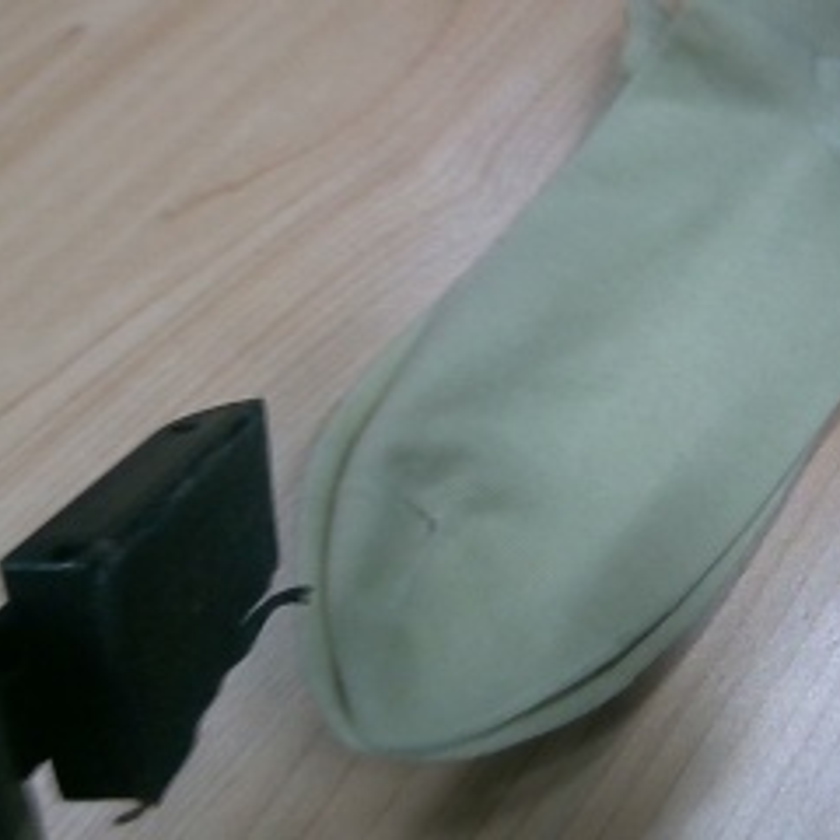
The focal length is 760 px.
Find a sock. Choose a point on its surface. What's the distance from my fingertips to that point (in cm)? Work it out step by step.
Where the fingertips would meet: pixel (579, 471), depth ≈ 11.4 cm
Sock: pixel (561, 446), depth ≈ 14.4 cm
Forward = object depth − fingertip depth = 14.4 − 11.4 = 3.0 cm
Right of the fingertips ≈ -0.1 cm
Down from the fingertips ≈ -0.3 cm
Straight-line distance = √(forward² + right² + down²) = √(3.0² + (-0.1)² + (-0.3)²) = 3.0 cm
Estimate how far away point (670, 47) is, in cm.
17.6
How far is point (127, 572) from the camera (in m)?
0.065
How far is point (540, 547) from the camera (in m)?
0.134
